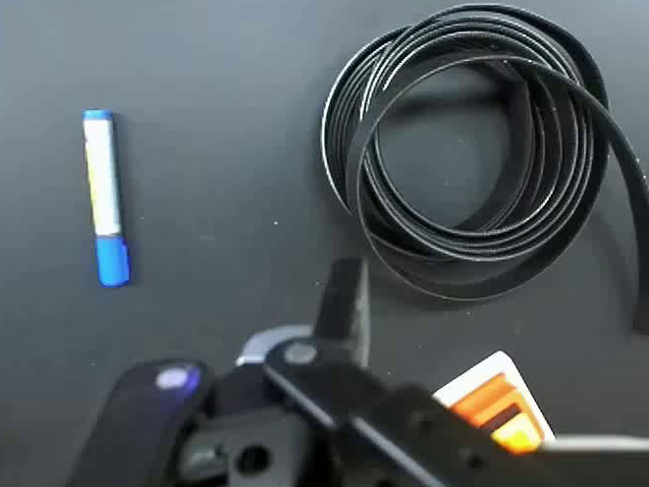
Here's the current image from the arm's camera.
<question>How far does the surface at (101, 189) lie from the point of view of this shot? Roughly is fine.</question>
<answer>55cm</answer>
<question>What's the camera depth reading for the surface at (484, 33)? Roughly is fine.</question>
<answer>54cm</answer>
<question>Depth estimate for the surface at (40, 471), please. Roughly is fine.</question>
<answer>59cm</answer>
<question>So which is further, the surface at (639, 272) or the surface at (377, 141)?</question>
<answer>the surface at (639, 272)</answer>
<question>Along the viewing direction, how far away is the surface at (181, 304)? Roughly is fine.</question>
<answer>58cm</answer>
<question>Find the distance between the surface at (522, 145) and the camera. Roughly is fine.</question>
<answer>57cm</answer>
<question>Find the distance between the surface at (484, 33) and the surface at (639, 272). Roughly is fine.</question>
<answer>26cm</answer>
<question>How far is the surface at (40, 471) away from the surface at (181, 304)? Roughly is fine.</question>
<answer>16cm</answer>
